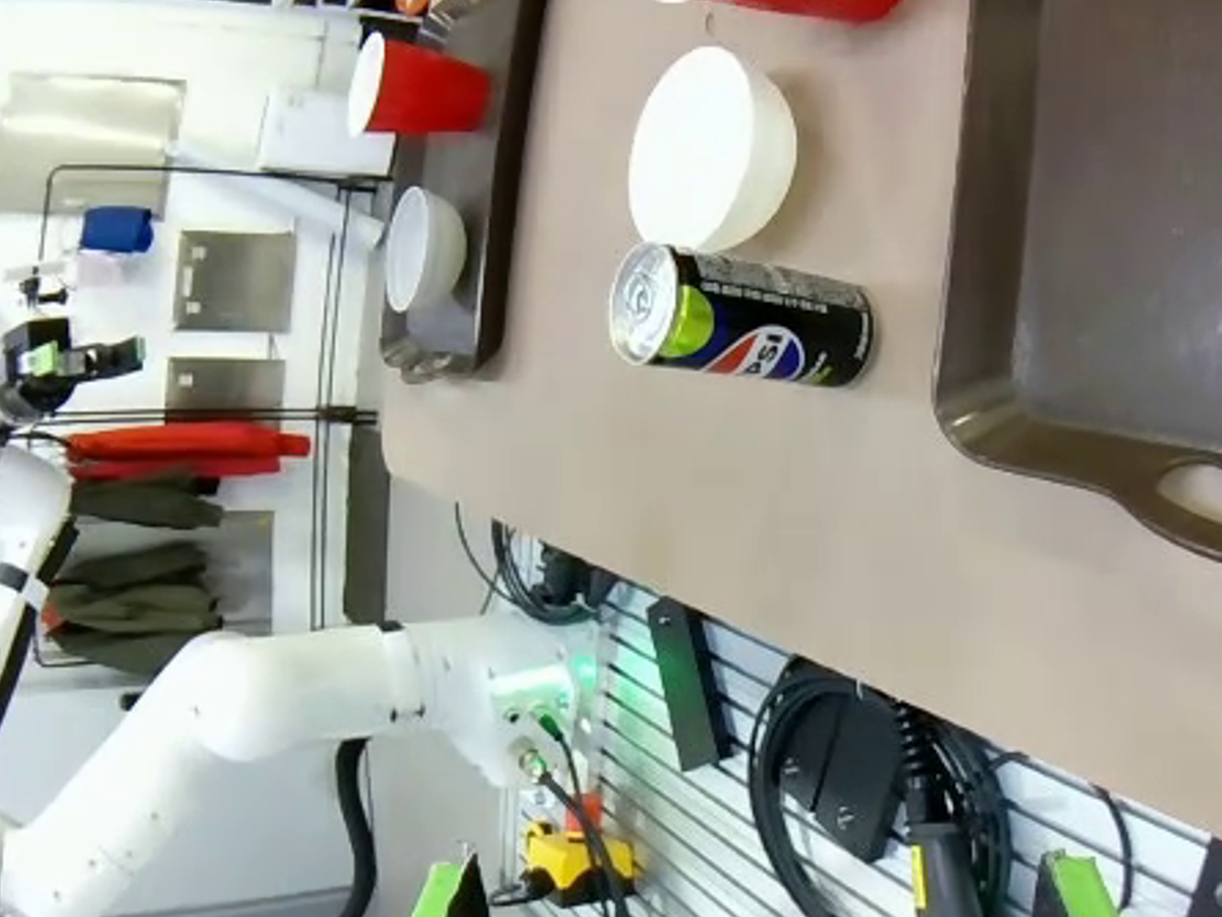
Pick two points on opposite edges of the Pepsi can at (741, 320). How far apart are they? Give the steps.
True size ≈ 4.9 cm
Edges: (734, 375), (750, 263)
Apparent size = sqrt((750 - 734)^2 + (375 - 263)^2) = 113 px
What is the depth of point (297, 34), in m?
3.390
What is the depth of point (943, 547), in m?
0.432
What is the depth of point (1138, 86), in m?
0.323
